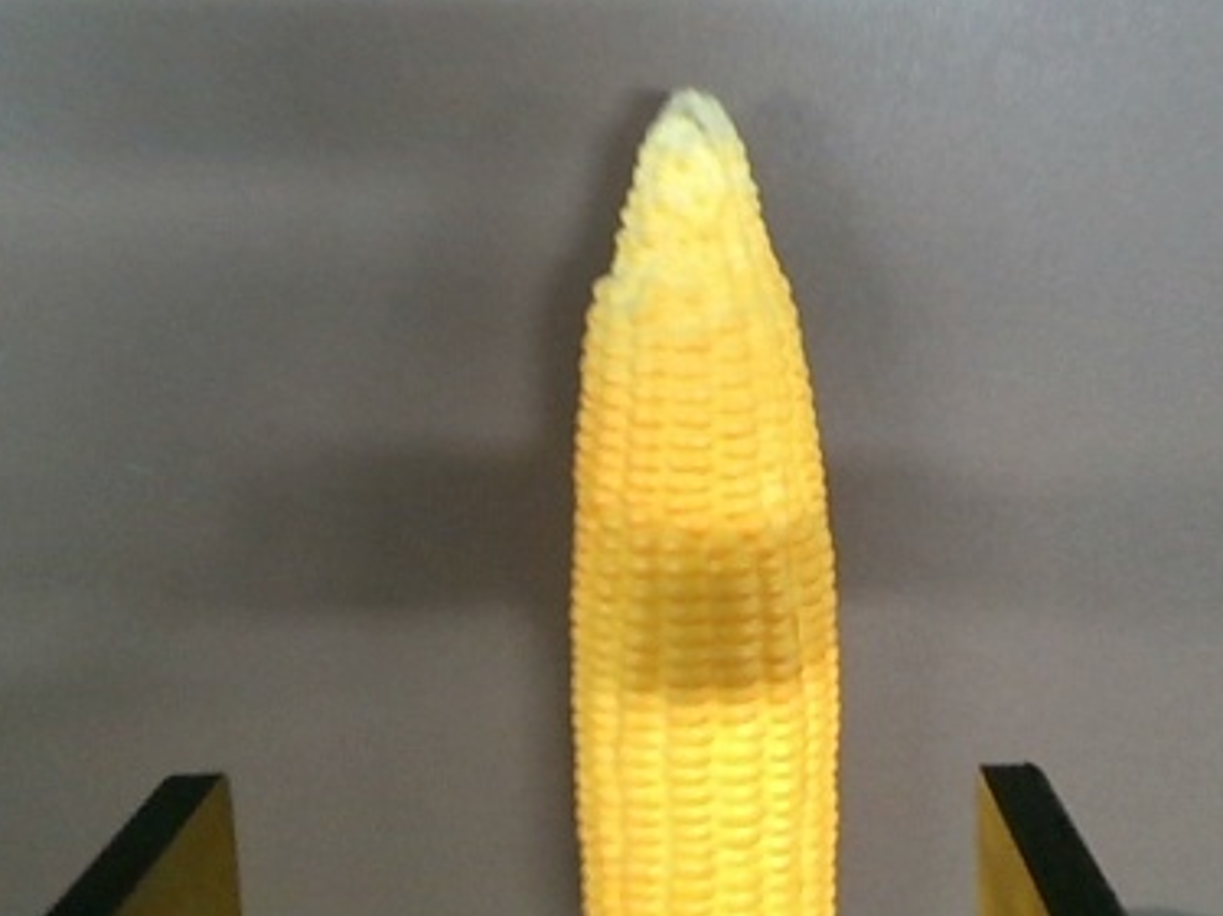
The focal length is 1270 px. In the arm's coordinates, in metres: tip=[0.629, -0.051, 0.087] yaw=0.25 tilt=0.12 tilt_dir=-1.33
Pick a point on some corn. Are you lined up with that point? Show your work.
Corn: pixel (702, 614)
Going straight down, the gripper lands at: (624, 618)
Offset right in the picture ≈ 0.013 m
Offset up in the picture ≈ 0.002 m
Picture right, in the arm's axes = (cos(yaw), sin(yaw)) = (cos(0.25), sin(0.25)) = (0.969, 0.247)
Picture up, in the arm's axes = (-sin(yaw), cos(yaw)) = (-0.247, 0.969)
Move = offset right · picture right + offset up · picture up = 0.013 · (0.969, 0.247) + 0.002 · (-0.247, 0.969) = (0.012, 0.005) m
Target = tip + move = (0.629, -0.051) + (0.012, 0.005) = (0.641, -0.046) m
Length of the move = √(0.012² + 0.005²) = 0.013 m
Lined up (within 0.02 m)? 0.013 < 0.02, so yes
